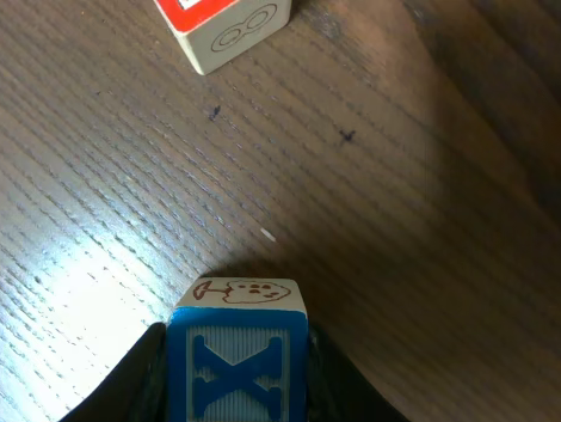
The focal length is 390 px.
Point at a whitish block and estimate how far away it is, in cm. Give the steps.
Pixel: (236, 332)
Endpoints: (168, 354), (306, 354)
Size in the image = 306 - 168 = 138 px
Actual size ≈ 3.0 cm
Depth = focal length * actual size / size in the image = 390 * 3.0 / 138 = 8.5 cm
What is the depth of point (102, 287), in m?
0.118
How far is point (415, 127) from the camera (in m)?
0.109
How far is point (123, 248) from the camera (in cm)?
11.7
